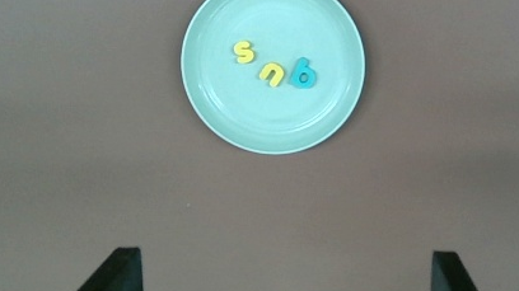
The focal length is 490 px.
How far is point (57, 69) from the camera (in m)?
0.56
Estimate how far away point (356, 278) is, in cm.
61.3
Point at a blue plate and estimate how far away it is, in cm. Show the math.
Pixel: (290, 20)
Endpoints: (181, 63), (364, 63)
Apparent span = 364 - 181 = 183 px
Physical span: about 20.0 cm
Depth = focal length * physical span / apparent span = 490 * 20.0 / 183 = 53.6 cm
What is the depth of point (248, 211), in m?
0.60
